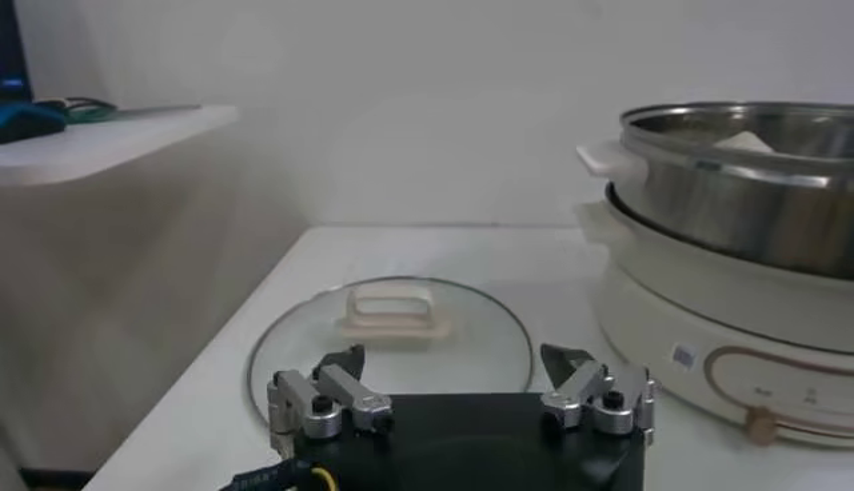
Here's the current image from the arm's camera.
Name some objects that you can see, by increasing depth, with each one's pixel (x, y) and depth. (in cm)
stainless steel steamer pot: [791, 207]; 26.7 cm
white electric cooker: [765, 350]; 30.9 cm
white shelf: [82, 150]; 36.1 cm
blue computer mouse: [58, 123]; 42.8 cm
glass pot lid: [416, 335]; 43.2 cm

